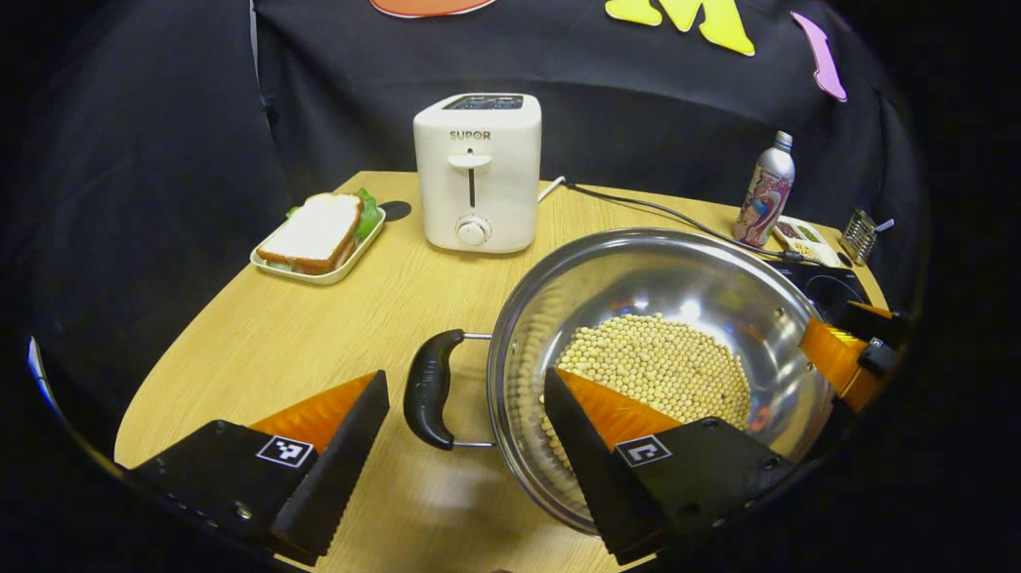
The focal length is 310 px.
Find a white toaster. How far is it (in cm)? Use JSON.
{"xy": [478, 130], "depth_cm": 23.9}
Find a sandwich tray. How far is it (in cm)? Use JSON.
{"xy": [339, 273], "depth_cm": 27.9}
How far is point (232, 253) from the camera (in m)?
0.508
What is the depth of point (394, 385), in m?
0.196
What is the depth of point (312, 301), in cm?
26.2
